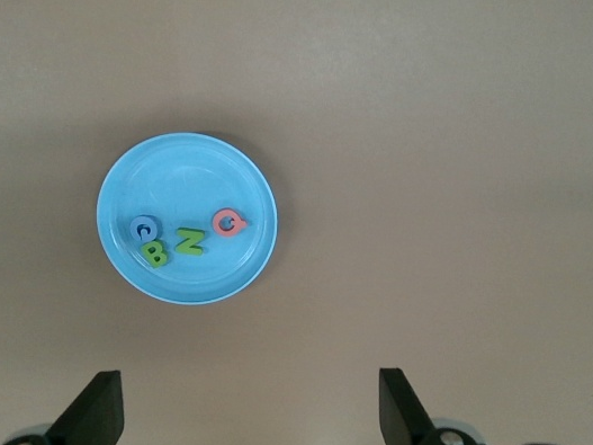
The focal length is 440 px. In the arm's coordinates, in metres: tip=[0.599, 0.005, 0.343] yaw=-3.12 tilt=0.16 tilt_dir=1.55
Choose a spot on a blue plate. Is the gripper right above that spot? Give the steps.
Blue plate: at (172, 181)
Where the gripper would land: (267, 193)
Gap right in the picture ≈ -0.107 m
Gap up in the picture ≈ 0.010 m
Picture right, in the arm's axes = (cos(yaw), sin(yaw)) = (cos(-3.12), sin(-3.12)) = (-1.000, -0.022)
Picture up, in the arm's axes = (-sin(yaw), cos(yaw)) = (0.022, -1.000)
Move = gap right × picture right + gap up × picture up = -0.107 × (-1.000, -0.022) + 0.010 × (0.022, -1.000) = (0.107, -0.008) m
Goal = tip + move = (0.599, 0.005) + (0.107, -0.008) = (0.706, -0.003) m
Length of the move = √(0.107² + (-0.008)²) = 0.107 m
Lined up (within 0.02 m)? 0.107 ≥ 0.02, so no
